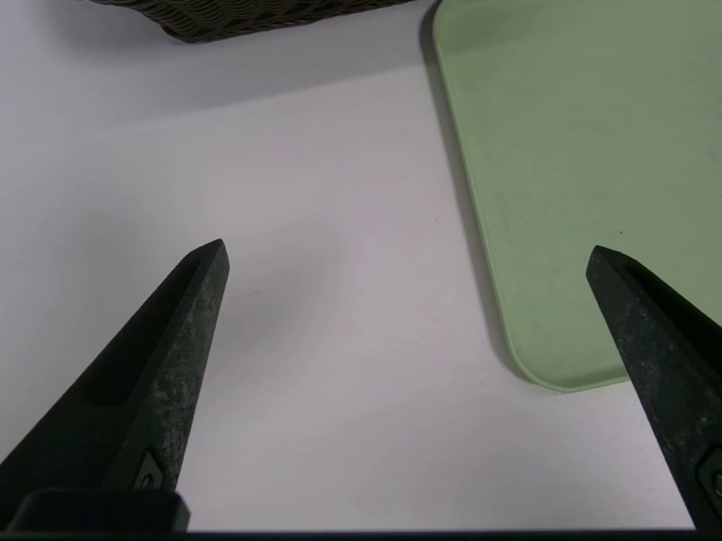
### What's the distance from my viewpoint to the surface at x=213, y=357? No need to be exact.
30 cm.

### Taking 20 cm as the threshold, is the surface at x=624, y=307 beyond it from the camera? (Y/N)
N.

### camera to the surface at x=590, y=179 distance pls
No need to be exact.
30 cm.

